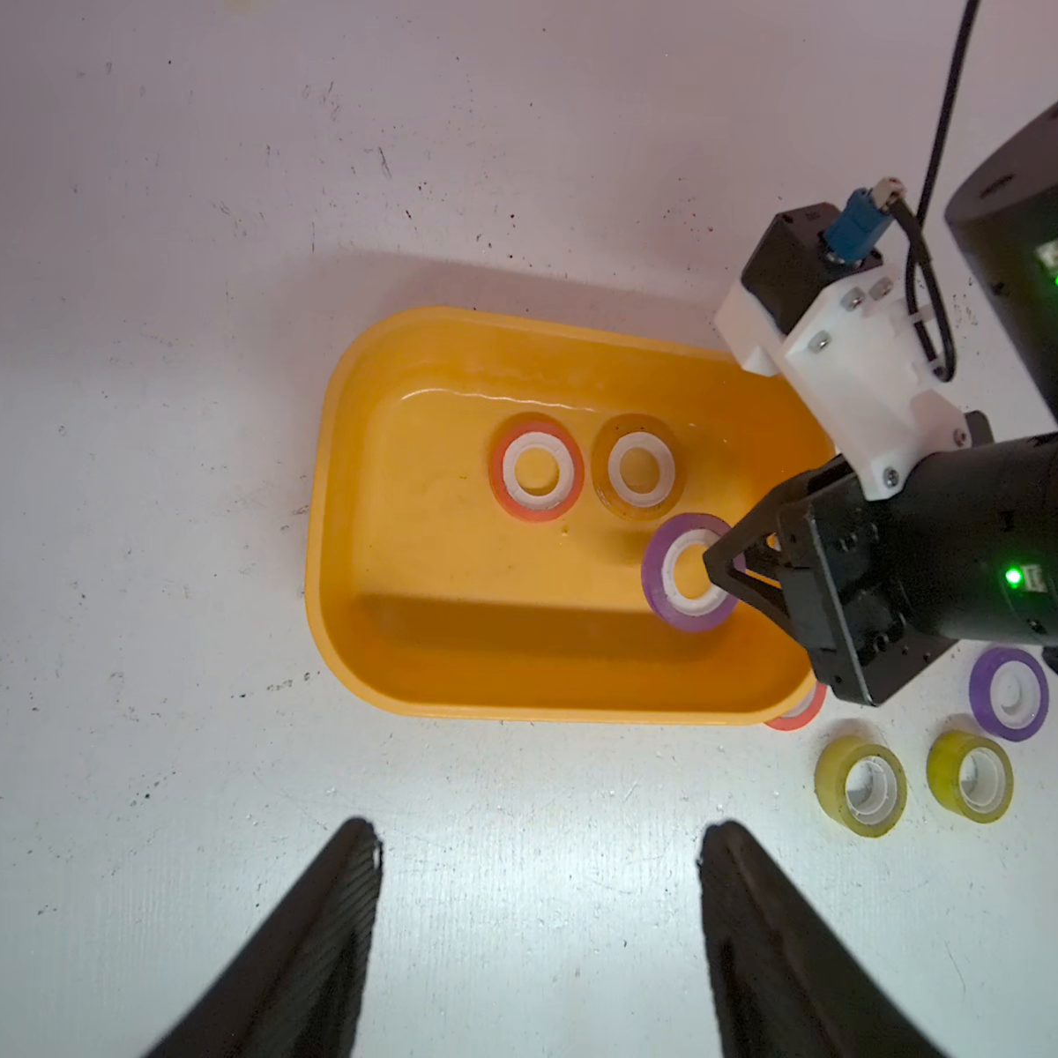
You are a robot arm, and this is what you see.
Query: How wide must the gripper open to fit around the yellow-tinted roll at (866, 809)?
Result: 0.053 m
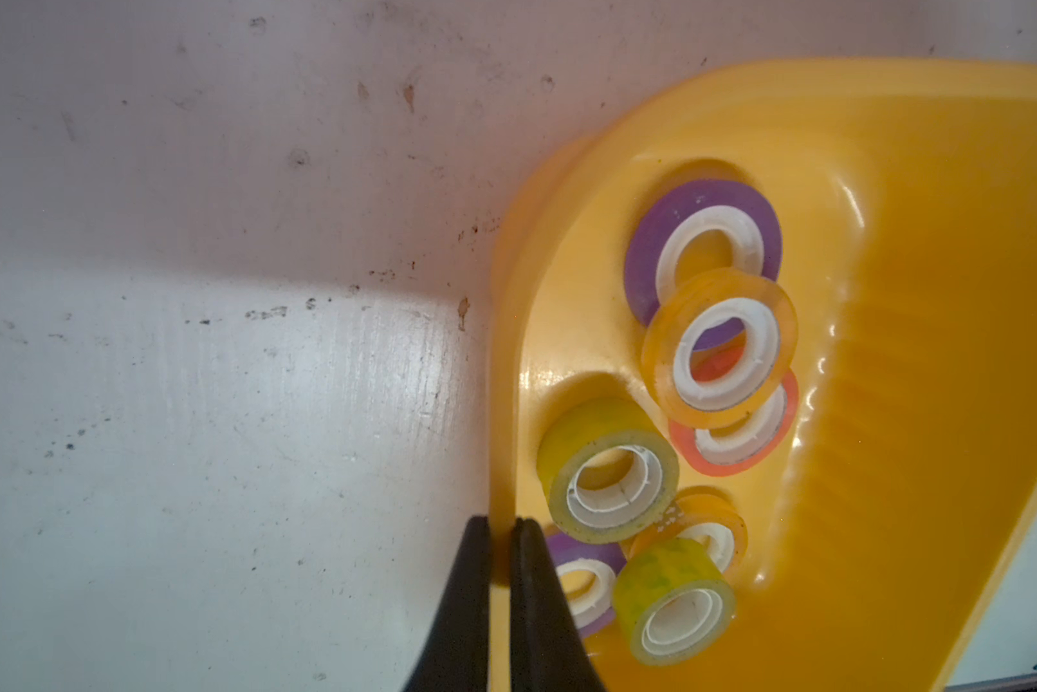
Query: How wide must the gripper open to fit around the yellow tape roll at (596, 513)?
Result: 0.047 m
